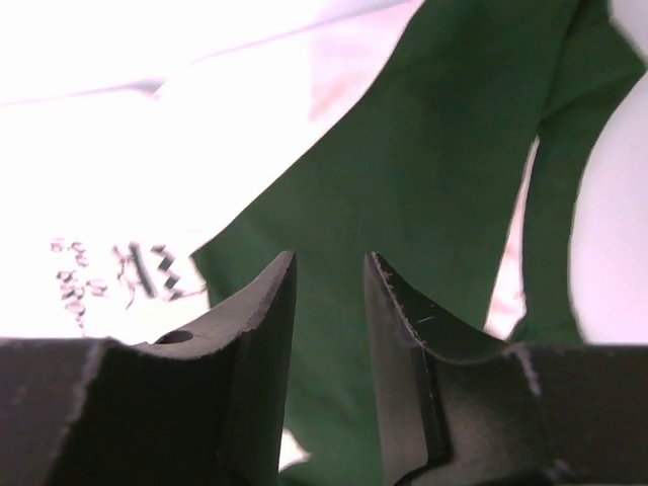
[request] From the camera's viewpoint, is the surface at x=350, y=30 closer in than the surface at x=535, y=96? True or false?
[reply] False.
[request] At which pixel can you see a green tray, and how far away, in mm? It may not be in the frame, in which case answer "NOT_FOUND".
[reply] NOT_FOUND
